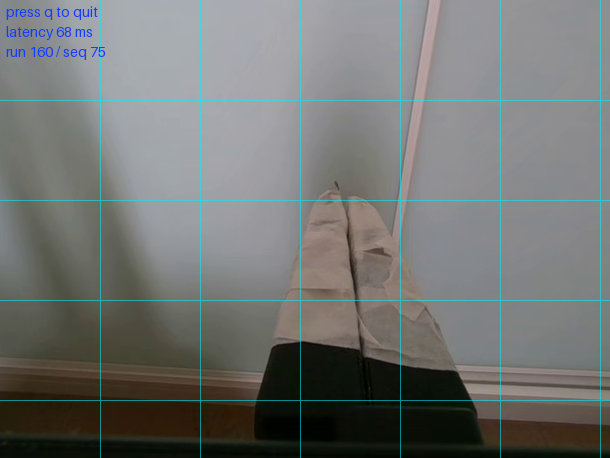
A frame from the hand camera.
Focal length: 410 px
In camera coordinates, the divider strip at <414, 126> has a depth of nineteen inches.
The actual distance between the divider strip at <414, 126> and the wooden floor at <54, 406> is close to thirty-two inches.
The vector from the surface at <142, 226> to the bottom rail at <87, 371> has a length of fifteen inches.
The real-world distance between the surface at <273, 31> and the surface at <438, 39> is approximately seven inches.
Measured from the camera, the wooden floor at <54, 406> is thirty-one inches away.
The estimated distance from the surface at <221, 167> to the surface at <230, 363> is sixteen inches.
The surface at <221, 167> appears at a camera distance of twenty-one inches.
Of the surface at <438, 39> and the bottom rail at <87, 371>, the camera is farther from the bottom rail at <87, 371>.
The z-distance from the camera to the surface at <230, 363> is thirty inches.
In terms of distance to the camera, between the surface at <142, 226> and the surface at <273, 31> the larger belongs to the surface at <142, 226>.
